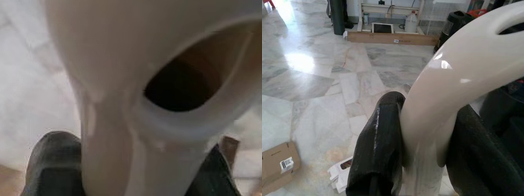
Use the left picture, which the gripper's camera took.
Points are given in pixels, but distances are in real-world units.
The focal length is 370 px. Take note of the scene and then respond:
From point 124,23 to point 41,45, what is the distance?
3.674 feet

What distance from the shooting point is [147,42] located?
6.7 centimetres

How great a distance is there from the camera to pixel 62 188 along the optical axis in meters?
0.068

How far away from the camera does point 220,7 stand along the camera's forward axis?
0.216ft

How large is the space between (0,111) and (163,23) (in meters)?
0.962

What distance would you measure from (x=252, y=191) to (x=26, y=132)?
0.609 metres

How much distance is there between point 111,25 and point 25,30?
3.830 feet

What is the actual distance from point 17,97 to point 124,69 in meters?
0.982

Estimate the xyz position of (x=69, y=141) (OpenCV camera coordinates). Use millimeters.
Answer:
(-15, 10, 87)

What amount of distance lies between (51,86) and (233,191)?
3.315 feet

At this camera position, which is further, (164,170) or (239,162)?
(239,162)

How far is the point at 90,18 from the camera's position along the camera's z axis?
6.7cm

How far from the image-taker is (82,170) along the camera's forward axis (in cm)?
7.2

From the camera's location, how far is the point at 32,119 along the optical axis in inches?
38.14

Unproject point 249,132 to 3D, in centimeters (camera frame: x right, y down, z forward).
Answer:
(34.3, 10.1, 111.9)

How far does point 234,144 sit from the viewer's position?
3.341 ft

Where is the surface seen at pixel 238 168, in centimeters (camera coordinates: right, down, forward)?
(29.0, 19.2, 102.7)

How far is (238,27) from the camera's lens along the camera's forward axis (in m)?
0.075

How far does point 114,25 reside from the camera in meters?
0.066
